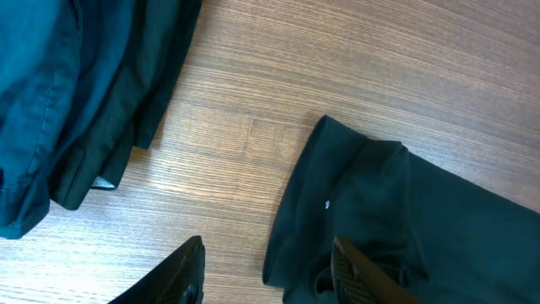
you're the gripper. is the black fabric located at (x=447, y=236) less than 80 cm from your fingertips? Write 1 for yes and 0 for no. -> 1
